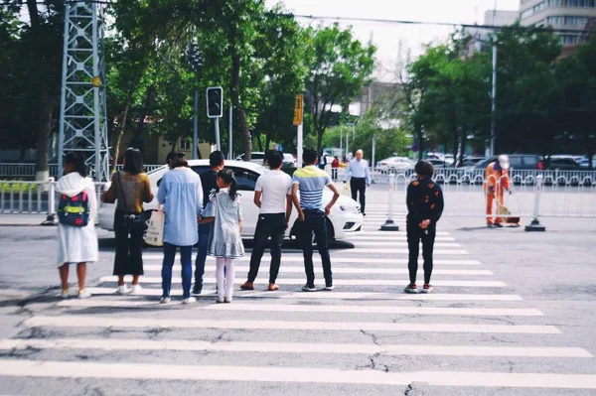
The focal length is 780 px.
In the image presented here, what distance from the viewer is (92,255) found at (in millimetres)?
9086

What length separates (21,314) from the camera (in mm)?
8328

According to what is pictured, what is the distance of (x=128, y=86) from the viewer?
3462cm

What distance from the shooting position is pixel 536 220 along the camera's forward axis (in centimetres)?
1781

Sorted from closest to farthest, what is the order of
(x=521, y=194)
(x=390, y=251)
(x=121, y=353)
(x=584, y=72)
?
(x=121, y=353), (x=390, y=251), (x=521, y=194), (x=584, y=72)

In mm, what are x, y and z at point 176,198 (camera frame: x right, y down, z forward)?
(-1380, 11, 8844)

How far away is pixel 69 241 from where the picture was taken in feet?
29.5

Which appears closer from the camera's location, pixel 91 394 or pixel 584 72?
pixel 91 394

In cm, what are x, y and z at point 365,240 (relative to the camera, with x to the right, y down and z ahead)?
(133, 85, 1545)

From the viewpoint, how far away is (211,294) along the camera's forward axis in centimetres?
962

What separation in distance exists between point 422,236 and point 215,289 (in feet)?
8.94

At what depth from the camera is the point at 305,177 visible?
31.8ft

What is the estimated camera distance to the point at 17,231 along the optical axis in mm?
16062

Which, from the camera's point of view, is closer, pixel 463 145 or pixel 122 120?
pixel 122 120

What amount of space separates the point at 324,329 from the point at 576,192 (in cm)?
1469

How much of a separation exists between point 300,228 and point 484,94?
44485mm

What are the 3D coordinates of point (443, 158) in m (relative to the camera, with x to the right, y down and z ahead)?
(14.37, -3.92, 77.00)

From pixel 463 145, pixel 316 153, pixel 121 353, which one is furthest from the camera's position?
pixel 463 145

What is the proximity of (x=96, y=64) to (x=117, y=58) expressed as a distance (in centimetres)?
595

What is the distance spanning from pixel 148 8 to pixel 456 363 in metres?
19.4

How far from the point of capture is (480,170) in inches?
1130

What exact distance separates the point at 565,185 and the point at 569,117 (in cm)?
2860

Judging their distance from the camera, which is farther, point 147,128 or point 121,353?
point 147,128
